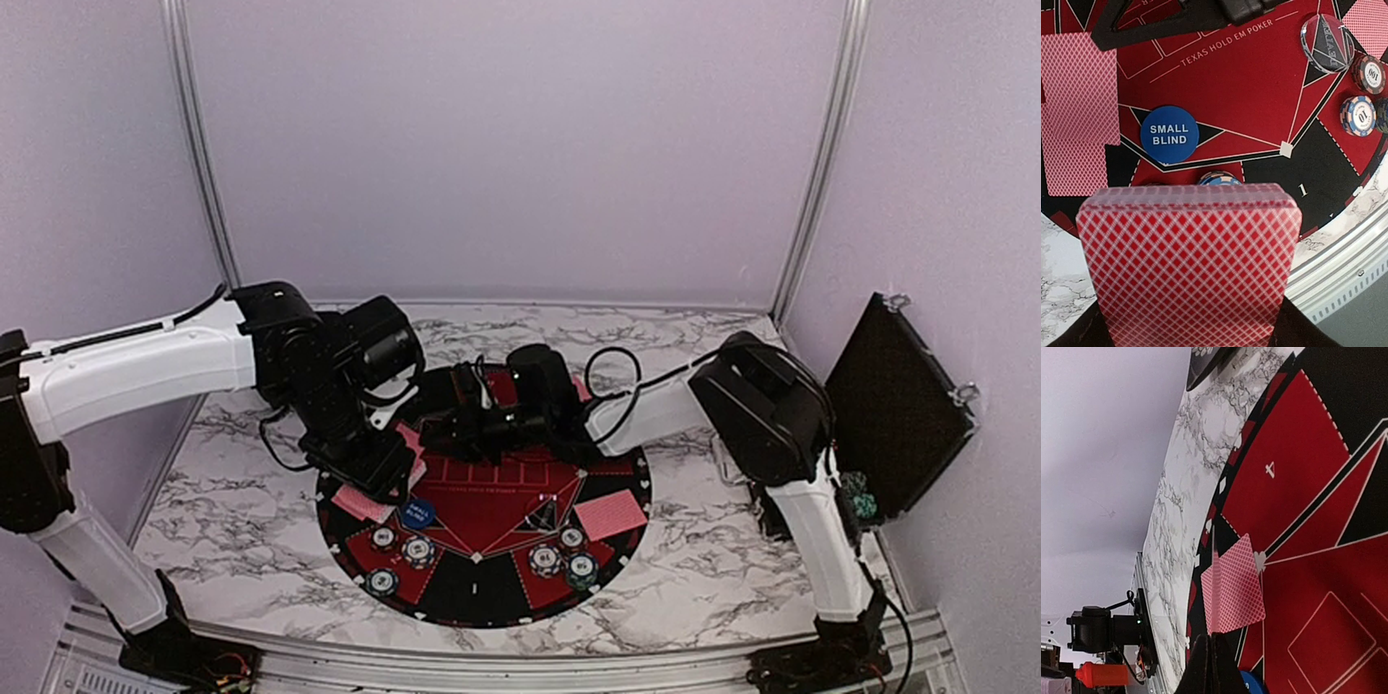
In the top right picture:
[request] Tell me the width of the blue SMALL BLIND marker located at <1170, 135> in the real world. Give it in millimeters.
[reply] around 48 mm
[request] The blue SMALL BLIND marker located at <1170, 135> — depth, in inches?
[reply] around 7.9 in
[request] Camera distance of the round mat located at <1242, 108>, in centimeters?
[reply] around 20.1 cm
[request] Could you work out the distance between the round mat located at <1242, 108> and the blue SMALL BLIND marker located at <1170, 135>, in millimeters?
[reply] around 66 mm
